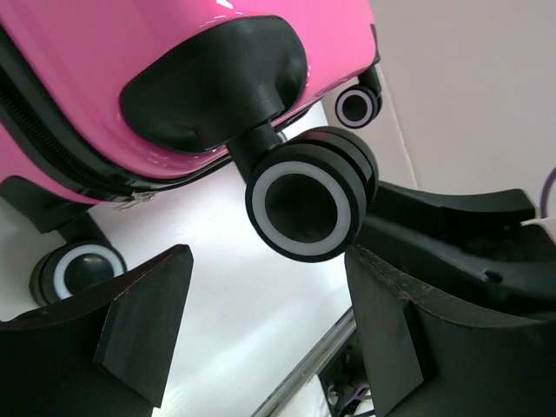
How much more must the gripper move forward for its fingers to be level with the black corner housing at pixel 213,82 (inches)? 2 inches
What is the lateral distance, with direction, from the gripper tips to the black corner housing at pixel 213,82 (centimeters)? 2 centimeters to the left
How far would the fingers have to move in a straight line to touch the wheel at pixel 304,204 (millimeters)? 26 millimeters
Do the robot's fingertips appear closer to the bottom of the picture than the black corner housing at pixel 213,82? yes
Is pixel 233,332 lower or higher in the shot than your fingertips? lower
